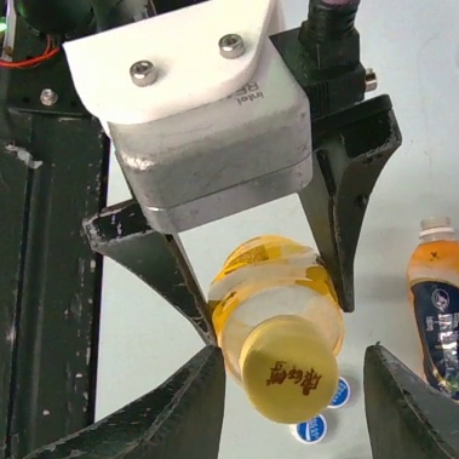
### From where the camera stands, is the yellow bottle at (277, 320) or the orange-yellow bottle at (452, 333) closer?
yellow bottle

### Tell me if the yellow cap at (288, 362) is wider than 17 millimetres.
yes

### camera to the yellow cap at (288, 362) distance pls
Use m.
0.158

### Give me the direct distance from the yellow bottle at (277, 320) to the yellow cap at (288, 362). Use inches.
0.6

